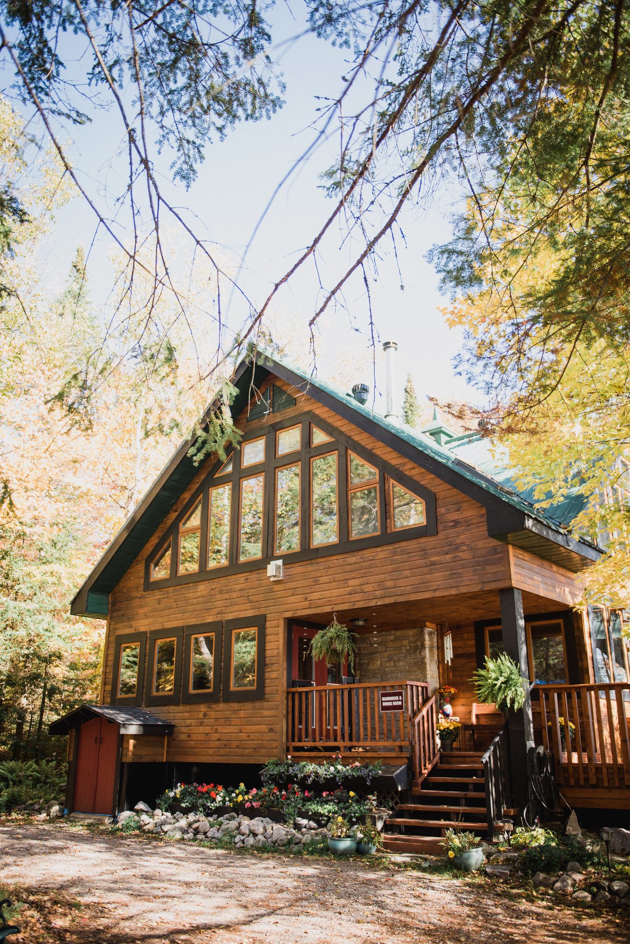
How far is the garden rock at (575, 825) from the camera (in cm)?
847.7
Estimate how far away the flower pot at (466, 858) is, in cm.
758.6
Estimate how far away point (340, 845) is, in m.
8.76
